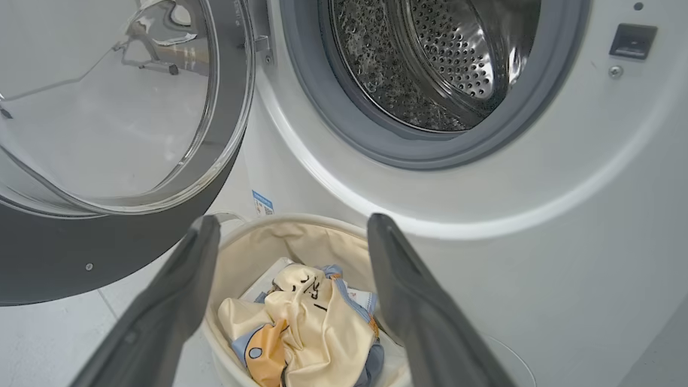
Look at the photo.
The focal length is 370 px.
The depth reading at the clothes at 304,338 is thirty-nine centimetres.
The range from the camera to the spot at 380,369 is forty-two centimetres.
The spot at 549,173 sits thirty-five centimetres from the camera.
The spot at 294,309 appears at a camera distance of thirty-nine centimetres.
